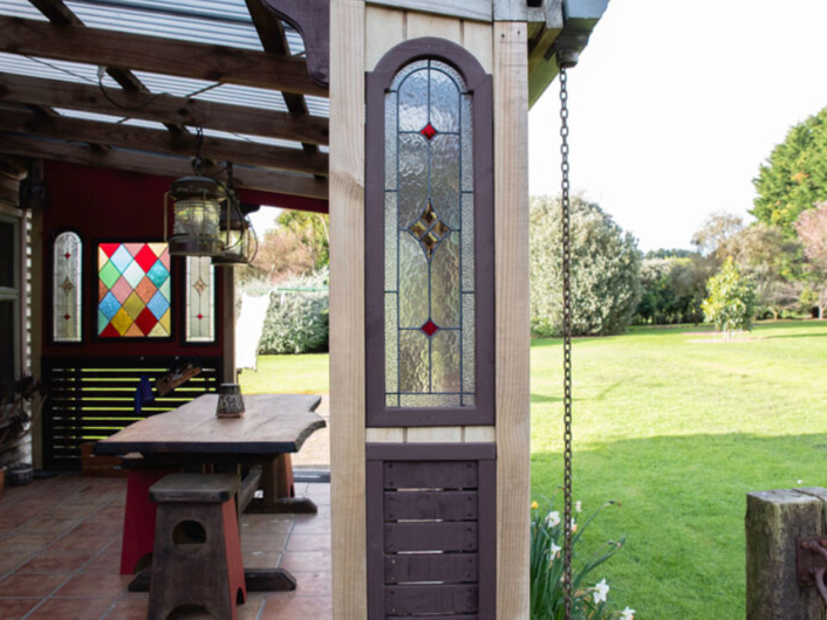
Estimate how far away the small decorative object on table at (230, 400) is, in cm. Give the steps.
Edge pixels: (230, 382), (230, 418)
Actual span ≈ 19.1 cm
Span in pixels = 418 - 382 = 36 px
Focal length ≈ 650 px
Depth = focal length × actual span / span in pixels = 650 × 19.1 / 36 = 344.9 cm
